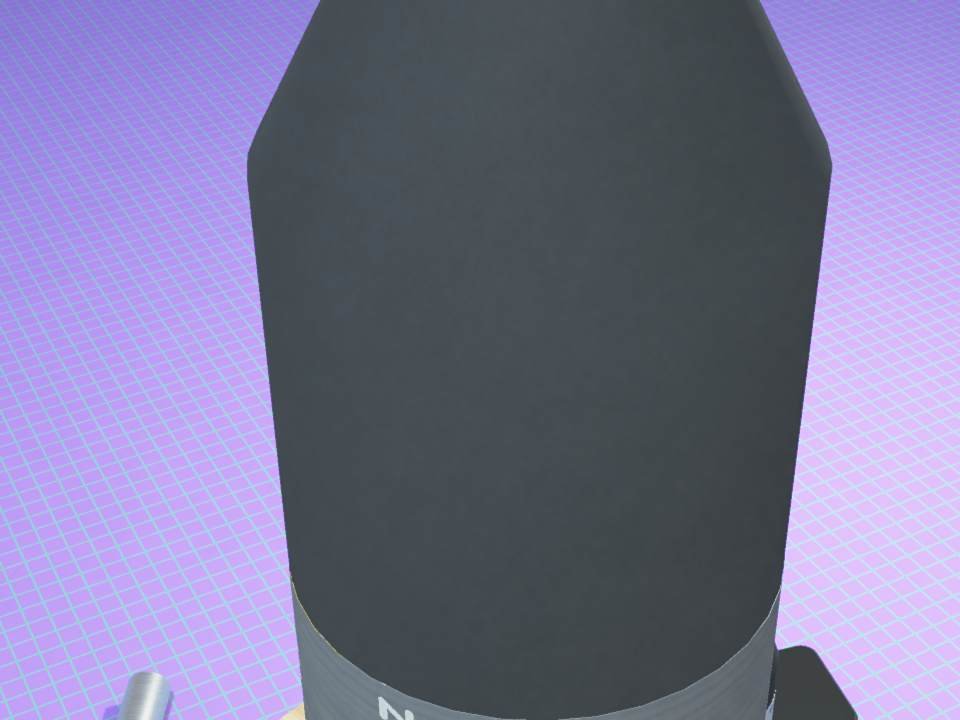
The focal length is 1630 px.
Input: Tell me how far into the scene the point at <593, 68> sits, measured from the camera. Use m.
Output: 0.208 m
Input: Tell me how far into the scene the point at <397, 551> sits, measured from the camera. Use m.
Output: 0.243 m
Input: Tell me how far into the scene the point at <485, 417> sits, measured from the camera. Use m.
Output: 0.223 m
Input: Tell me how far into the scene the point at <375, 98> sits, measured from the camera. Use m.
Output: 0.216 m
